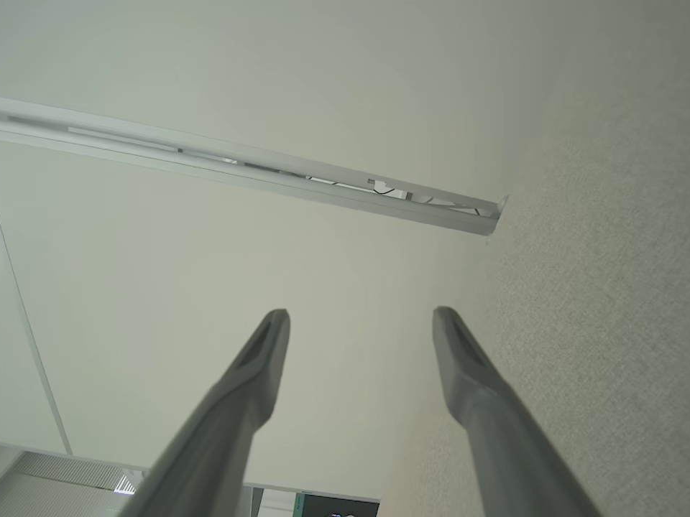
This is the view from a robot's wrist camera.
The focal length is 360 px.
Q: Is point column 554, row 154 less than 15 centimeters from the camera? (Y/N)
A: N
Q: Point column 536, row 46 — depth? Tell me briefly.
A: Depth: 55.0 centimeters.
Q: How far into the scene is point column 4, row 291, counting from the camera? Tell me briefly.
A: Approximately 77.7 centimeters.
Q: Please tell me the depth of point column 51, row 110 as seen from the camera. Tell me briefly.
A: About 58.4 centimeters from the camera.
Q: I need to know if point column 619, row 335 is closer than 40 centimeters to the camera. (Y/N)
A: Y
